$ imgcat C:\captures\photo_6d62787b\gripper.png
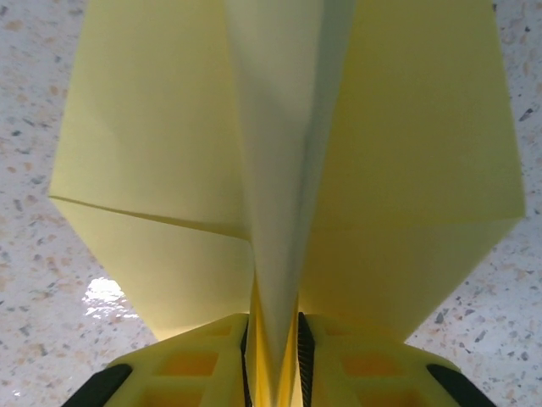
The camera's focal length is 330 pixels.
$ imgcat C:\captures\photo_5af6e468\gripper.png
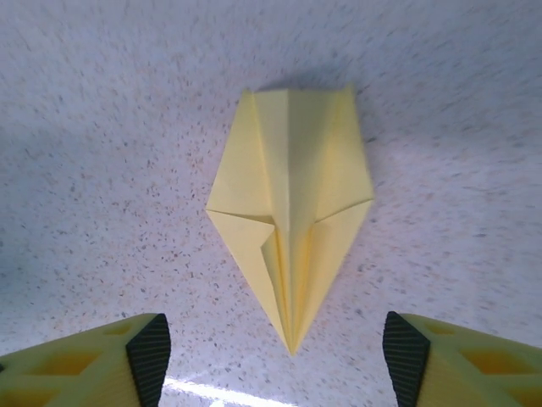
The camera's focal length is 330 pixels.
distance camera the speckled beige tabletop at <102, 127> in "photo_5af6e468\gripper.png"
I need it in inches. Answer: 11.4
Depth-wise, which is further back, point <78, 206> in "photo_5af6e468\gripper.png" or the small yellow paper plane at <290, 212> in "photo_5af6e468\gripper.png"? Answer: point <78, 206> in "photo_5af6e468\gripper.png"
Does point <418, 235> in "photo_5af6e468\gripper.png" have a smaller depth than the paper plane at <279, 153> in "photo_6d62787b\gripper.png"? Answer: No
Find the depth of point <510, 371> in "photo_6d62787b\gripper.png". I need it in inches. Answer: 4.4
